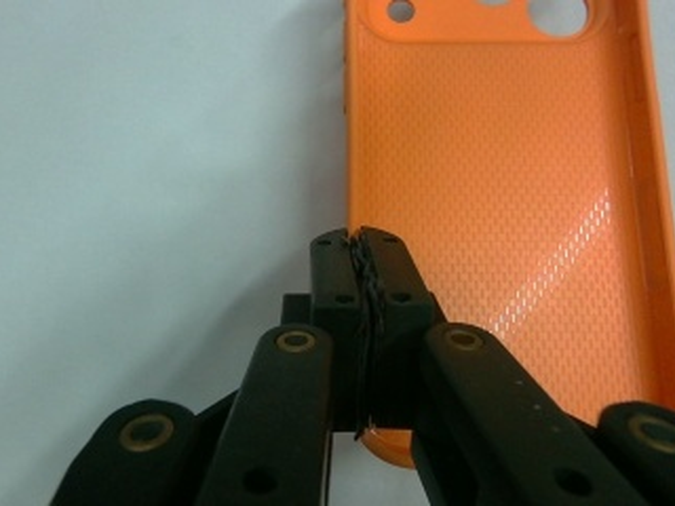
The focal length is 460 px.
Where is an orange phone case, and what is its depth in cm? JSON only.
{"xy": [507, 169], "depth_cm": 10.1}
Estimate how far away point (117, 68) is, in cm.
16.1
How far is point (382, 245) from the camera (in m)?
0.088
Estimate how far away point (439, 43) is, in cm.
10.7
